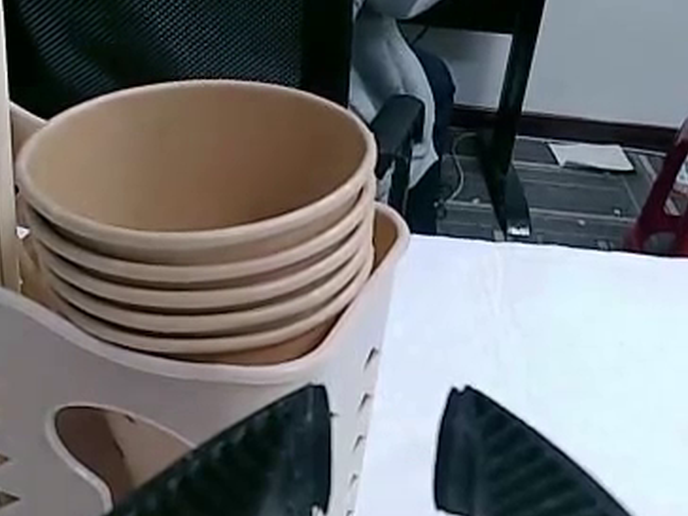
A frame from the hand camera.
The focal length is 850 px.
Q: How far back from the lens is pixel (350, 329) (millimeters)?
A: It's about 185 mm away.
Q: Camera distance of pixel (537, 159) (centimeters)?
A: Estimated at 229.3 cm.
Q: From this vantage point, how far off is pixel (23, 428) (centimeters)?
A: Pixel (23, 428) sits about 21.6 cm away.
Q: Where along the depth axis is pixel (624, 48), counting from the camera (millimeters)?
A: 2212 mm or so.
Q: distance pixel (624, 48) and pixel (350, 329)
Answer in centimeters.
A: approx 222.7 cm
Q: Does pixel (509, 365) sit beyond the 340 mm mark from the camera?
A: yes
